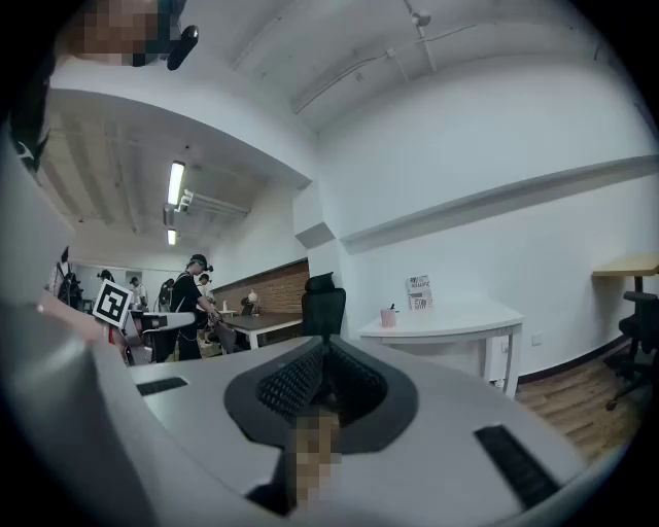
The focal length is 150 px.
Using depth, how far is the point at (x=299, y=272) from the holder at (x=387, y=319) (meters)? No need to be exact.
1.5
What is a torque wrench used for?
It is used to tighten a bolt or nut to a specific torque.
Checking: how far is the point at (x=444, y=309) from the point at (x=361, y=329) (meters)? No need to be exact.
0.6
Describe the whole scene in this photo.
This is a wide, fisheye view of a white-walled office or workshop with desks, black chairs and a wood-look floor. A black gripper is in the foreground, and a white table against the wall holds a few small items. On the left, people are working near desks, and one wears a dark shirt and a cap.
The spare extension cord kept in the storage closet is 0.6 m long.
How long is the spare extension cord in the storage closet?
0.6 m
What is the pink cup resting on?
The white table
